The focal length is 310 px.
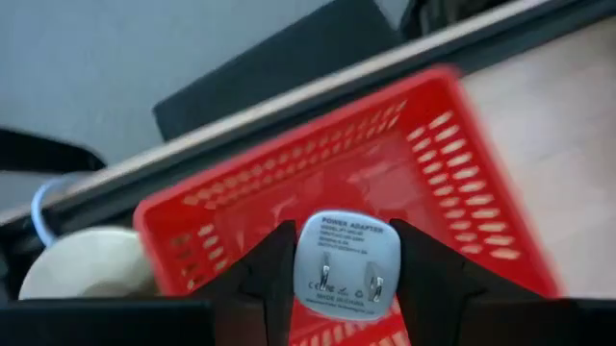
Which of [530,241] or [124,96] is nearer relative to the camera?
[530,241]

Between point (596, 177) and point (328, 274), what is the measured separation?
0.640ft

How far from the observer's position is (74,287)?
0.151 meters

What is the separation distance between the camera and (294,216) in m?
0.185

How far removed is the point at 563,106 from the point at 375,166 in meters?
0.120

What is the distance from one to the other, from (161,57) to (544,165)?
1136mm

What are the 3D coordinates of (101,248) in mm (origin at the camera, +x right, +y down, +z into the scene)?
(-109, 38, 161)

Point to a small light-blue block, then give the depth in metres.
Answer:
(346,264), 0.087 metres

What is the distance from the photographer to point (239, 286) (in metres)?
0.061

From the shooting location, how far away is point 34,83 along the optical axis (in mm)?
1048

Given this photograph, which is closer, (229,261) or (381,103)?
(381,103)

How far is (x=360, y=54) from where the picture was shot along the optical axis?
0.566 m

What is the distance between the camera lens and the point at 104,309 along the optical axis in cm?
3.5

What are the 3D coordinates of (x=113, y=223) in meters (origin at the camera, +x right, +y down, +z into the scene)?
(-0.109, 0.026, 0.170)

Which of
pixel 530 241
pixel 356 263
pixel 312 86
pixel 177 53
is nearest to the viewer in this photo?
pixel 356 263

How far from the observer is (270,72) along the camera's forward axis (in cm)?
56.9

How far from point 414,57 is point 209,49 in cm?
101.0

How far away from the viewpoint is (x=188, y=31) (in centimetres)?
103.7
